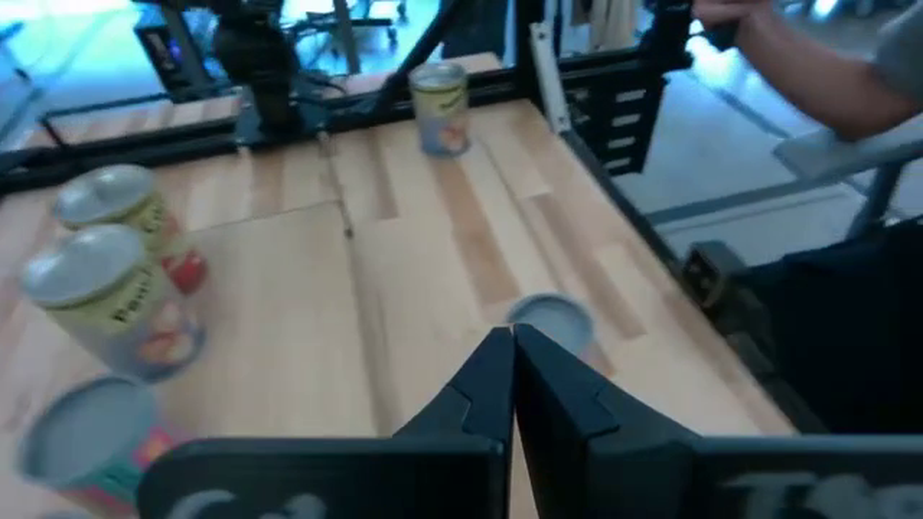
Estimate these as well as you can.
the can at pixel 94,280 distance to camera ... 11 inches
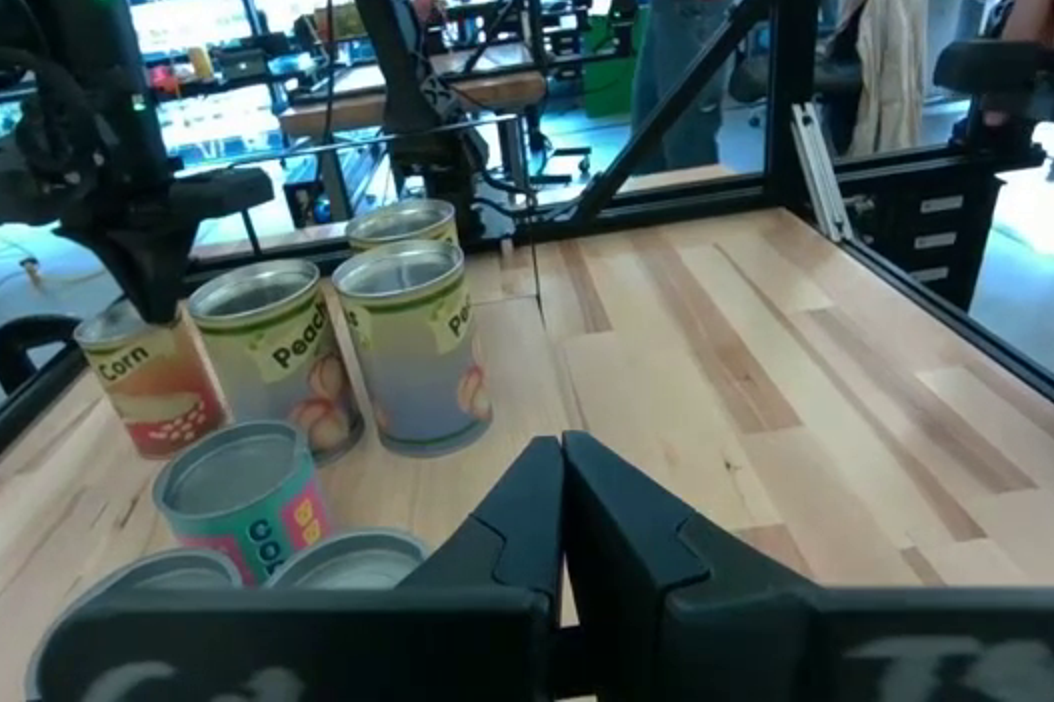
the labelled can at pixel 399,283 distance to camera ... 13 inches
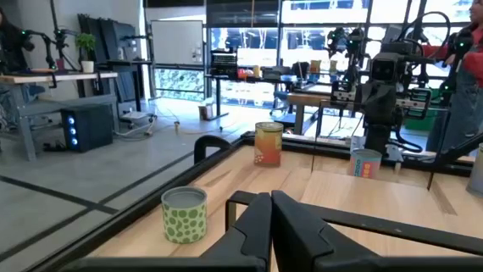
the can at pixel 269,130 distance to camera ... 25 inches
